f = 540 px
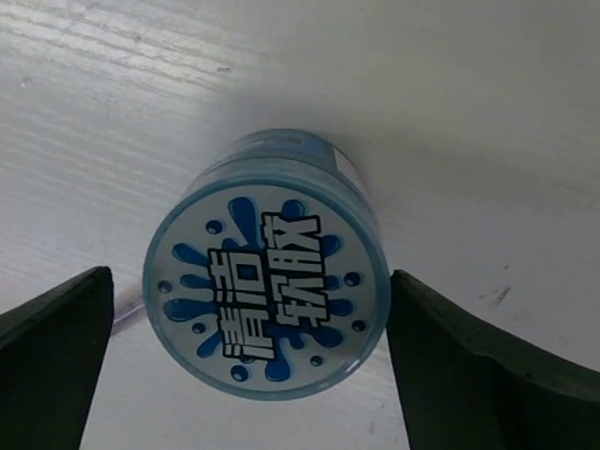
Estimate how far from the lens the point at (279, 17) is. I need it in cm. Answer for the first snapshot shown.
18.0 cm
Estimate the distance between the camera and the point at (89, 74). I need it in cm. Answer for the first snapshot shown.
18.8 cm
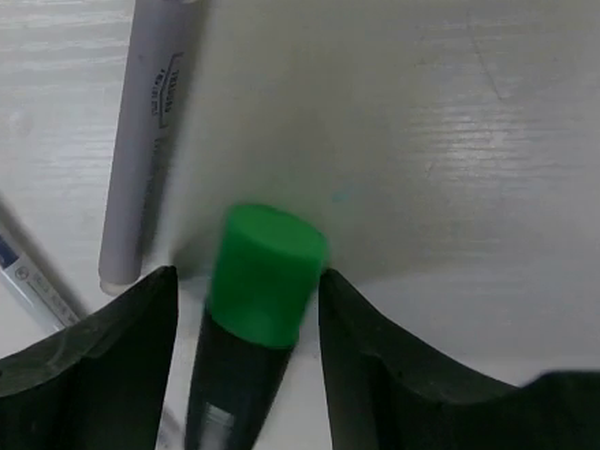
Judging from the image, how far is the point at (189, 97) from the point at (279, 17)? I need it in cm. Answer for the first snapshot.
4.2 cm
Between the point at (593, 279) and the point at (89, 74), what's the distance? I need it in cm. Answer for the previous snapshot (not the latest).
20.1 cm
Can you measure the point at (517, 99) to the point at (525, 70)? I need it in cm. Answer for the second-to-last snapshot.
1.0 cm
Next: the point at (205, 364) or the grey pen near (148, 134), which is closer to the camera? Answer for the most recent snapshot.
the grey pen near (148, 134)
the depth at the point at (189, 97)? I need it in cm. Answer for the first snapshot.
18.9 cm
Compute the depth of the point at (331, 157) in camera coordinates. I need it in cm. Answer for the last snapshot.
12.8 cm
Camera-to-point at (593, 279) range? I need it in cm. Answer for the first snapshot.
20.6 cm
